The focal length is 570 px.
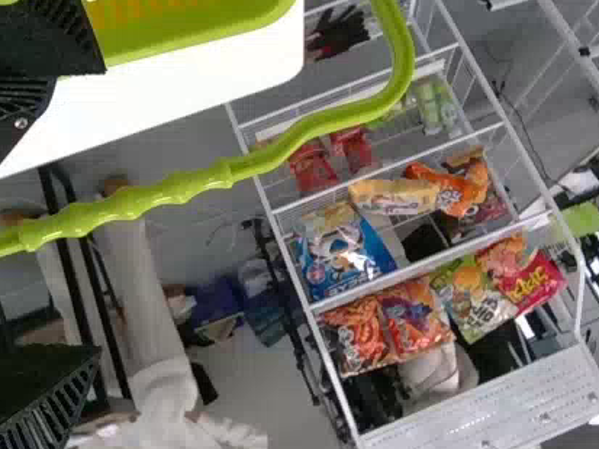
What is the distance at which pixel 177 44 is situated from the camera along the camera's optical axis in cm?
39.3

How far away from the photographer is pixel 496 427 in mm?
1559

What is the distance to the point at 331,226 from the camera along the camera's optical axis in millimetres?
1616

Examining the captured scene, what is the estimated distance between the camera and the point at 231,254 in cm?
388.0

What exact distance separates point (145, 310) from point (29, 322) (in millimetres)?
1593

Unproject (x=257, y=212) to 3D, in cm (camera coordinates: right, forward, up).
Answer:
(-24.8, 337.5, 7.4)

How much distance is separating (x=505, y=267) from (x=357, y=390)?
70.56 inches

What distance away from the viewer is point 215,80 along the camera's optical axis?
79.4 cm

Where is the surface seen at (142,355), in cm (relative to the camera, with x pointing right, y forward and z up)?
(-57.8, 211.4, -48.4)

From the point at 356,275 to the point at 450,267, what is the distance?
0.272 meters

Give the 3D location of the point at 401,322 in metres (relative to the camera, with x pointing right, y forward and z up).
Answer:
(0.284, 1.606, -0.274)

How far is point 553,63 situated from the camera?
279.7 cm

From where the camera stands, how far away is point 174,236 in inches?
128.05

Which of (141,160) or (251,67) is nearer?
(251,67)

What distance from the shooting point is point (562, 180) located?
2.030 metres

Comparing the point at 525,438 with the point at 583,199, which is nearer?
the point at 525,438

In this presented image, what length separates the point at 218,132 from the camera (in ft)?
7.983

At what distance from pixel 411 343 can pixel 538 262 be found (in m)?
0.431

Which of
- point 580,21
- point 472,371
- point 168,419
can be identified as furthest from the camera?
point 472,371

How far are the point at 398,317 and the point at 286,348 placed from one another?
2.712 metres

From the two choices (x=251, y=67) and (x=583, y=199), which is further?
(x=583, y=199)

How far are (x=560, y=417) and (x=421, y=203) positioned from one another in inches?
27.51

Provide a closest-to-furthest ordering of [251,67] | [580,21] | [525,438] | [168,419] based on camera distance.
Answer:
[251,67]
[525,438]
[168,419]
[580,21]
